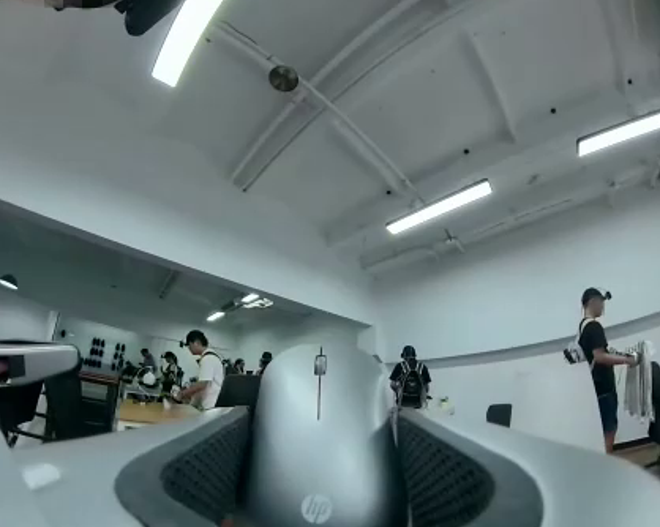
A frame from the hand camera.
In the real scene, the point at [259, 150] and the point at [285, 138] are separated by 0.36 metres, point to point.
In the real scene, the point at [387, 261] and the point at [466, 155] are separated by 2.10 metres, point to point.
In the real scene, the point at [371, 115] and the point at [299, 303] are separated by 2.38 metres, point to point.
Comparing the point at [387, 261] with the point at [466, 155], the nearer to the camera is the point at [466, 155].
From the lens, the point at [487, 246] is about 3.34 metres away.
